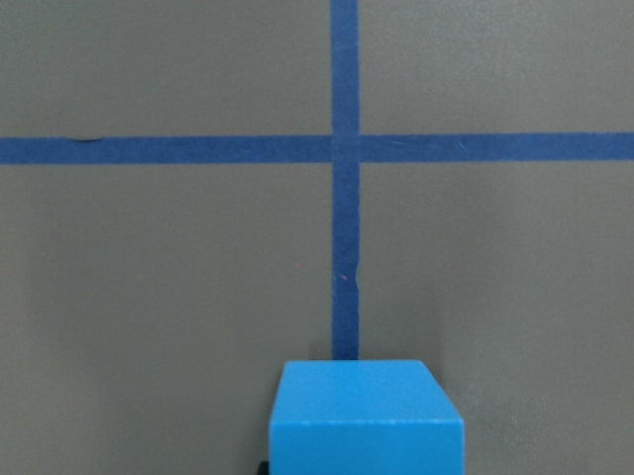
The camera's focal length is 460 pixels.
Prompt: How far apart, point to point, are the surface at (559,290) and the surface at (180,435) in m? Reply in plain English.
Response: approx 0.152 m

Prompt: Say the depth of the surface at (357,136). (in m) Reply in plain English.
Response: Its depth is about 0.168 m.

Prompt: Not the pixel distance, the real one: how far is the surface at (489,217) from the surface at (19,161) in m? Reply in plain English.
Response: Best guess: 0.178 m.

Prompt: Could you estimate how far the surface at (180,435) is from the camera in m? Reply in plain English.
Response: Maybe 0.174 m.

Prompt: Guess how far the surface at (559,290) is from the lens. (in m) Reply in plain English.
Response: About 0.168 m.

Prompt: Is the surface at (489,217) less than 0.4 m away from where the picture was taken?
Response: yep

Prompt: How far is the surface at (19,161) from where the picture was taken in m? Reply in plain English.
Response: The camera is 0.173 m from the surface at (19,161).

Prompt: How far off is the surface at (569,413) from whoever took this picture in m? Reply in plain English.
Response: 0.169 m or so.

